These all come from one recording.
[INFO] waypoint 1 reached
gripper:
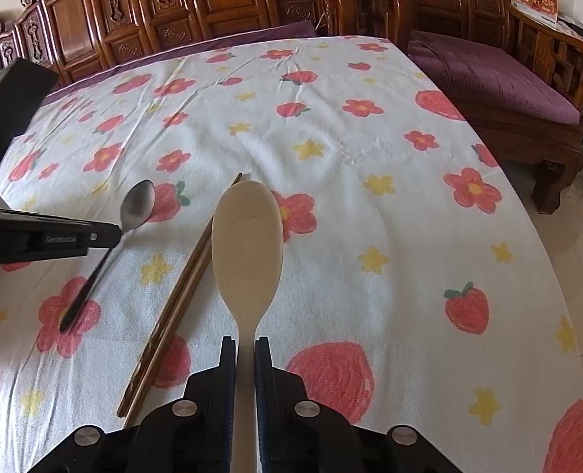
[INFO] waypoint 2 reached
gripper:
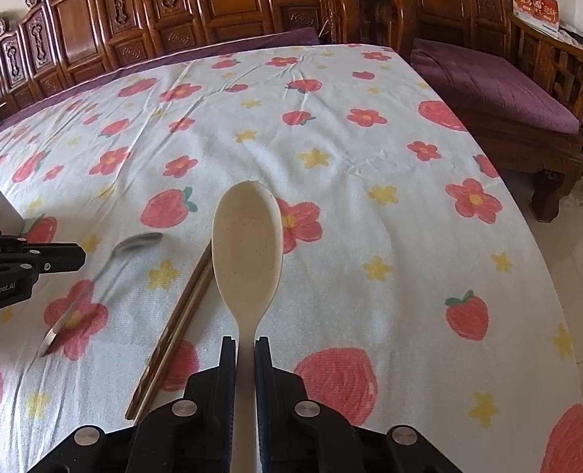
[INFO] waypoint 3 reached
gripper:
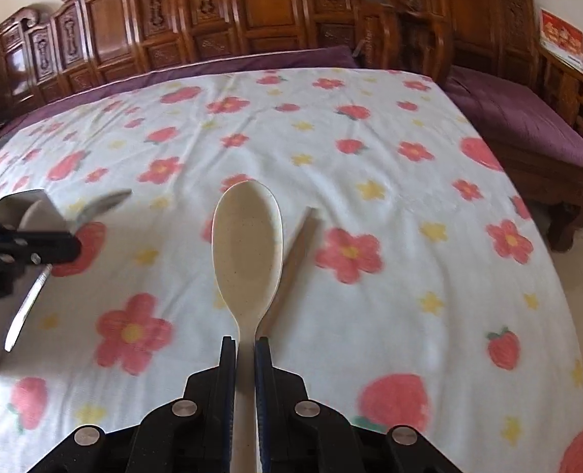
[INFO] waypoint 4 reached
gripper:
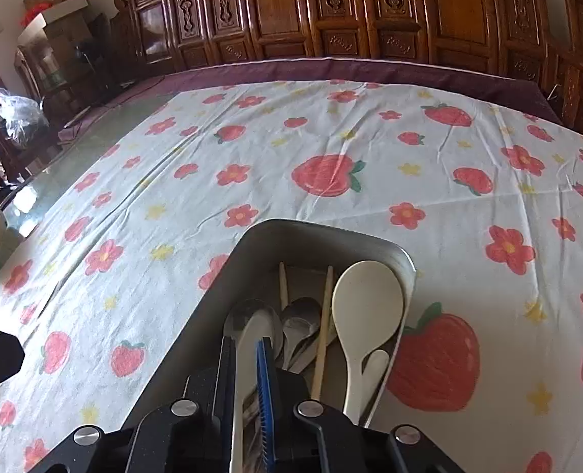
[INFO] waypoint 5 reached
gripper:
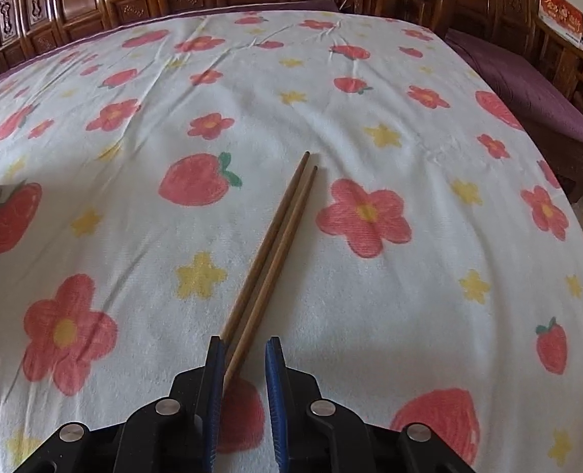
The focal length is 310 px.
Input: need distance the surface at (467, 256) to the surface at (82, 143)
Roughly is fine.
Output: 31 cm
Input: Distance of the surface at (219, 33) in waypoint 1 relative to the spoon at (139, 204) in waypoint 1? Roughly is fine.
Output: 109 cm
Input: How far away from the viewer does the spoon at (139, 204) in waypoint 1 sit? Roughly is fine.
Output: 25 cm
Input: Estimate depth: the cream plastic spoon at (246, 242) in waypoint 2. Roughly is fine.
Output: 14 cm
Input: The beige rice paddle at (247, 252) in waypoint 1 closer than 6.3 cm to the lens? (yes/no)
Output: no
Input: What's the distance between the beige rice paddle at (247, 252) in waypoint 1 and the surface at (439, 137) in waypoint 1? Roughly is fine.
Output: 25 cm
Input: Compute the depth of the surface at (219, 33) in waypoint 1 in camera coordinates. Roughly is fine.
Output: 101 cm
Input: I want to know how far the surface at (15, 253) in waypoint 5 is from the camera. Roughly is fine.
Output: 16 cm
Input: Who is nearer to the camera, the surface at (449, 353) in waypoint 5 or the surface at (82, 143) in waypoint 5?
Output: the surface at (449, 353) in waypoint 5
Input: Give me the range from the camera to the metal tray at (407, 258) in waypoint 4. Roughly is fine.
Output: 19 cm
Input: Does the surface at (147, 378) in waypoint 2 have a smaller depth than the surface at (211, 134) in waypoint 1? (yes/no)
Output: yes
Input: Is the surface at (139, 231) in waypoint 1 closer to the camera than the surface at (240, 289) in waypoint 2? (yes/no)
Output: no
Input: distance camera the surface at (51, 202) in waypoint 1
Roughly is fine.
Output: 28 cm
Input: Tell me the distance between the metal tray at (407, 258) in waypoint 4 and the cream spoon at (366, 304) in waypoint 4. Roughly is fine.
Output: 4 cm
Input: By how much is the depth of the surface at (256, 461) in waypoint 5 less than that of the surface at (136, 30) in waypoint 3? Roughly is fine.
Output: 92 cm
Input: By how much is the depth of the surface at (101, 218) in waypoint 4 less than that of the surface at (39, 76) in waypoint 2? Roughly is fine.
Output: 65 cm
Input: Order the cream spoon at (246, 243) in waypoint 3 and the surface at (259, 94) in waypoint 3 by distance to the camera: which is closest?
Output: the cream spoon at (246, 243) in waypoint 3
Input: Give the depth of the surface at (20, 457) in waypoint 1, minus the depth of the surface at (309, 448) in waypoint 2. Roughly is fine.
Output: 5 cm
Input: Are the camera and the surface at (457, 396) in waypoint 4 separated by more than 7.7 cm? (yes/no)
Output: yes
